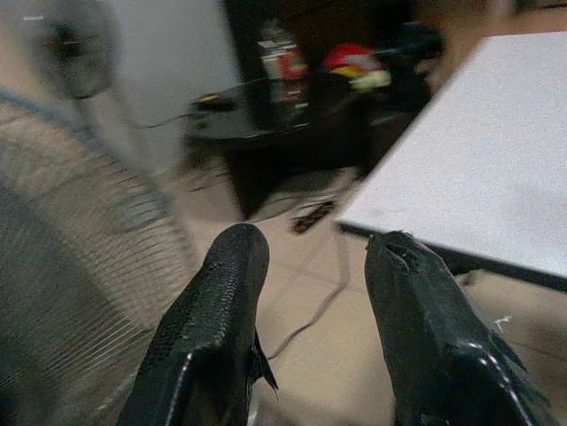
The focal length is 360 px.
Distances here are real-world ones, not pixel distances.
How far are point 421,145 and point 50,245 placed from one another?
413 mm

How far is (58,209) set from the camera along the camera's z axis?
308 millimetres

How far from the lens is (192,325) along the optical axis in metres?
0.062

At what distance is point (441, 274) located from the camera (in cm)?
7.2

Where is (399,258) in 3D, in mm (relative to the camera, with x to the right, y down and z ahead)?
(25, 10, 80)

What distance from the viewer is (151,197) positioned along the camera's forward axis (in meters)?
0.322

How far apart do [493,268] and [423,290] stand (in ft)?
0.821

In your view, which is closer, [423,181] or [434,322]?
[434,322]

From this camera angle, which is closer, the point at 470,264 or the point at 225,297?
the point at 225,297

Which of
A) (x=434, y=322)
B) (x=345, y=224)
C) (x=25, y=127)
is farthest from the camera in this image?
(x=345, y=224)

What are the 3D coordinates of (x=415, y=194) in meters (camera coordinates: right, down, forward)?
(0.134, -0.018, 0.371)

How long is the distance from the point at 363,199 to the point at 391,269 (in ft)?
0.999

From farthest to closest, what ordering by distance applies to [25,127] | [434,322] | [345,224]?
[345,224] > [25,127] > [434,322]

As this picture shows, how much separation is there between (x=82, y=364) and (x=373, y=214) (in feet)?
1.016

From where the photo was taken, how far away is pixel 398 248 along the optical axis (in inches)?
3.28

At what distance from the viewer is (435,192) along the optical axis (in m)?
0.369

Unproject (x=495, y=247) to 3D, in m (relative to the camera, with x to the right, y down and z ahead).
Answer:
(0.173, 0.029, 0.295)

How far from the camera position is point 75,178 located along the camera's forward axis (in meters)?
0.304

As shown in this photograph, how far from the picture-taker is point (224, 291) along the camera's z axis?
0.068 meters

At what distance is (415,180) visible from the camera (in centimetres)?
39.0

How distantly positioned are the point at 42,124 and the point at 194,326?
0.288 meters

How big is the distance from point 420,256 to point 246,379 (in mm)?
45

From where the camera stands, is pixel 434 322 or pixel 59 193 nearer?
pixel 434 322
